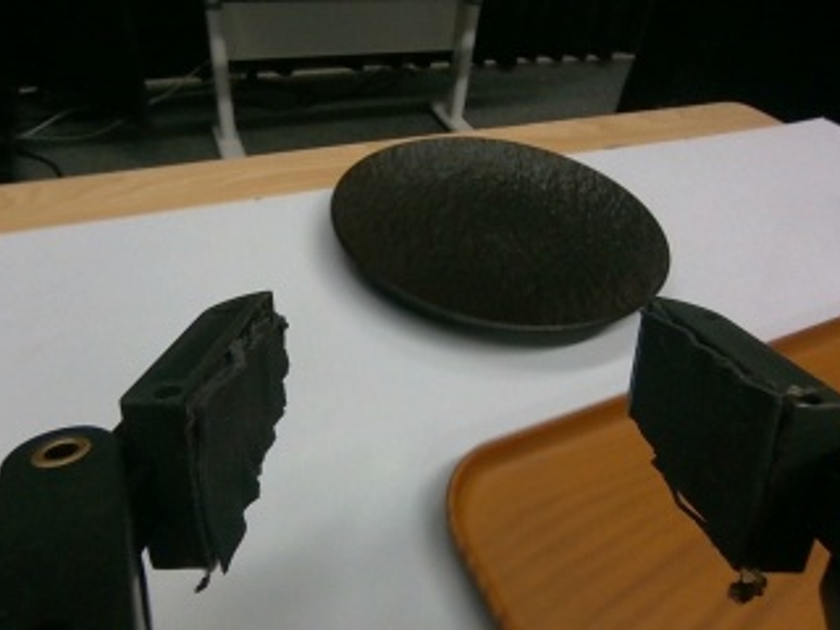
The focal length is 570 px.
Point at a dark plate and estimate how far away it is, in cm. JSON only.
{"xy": [486, 229], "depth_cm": 36.5}
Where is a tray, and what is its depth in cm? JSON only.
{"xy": [586, 557], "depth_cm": 21.7}
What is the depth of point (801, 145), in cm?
54.5
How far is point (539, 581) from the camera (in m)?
0.21
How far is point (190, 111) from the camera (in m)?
1.87
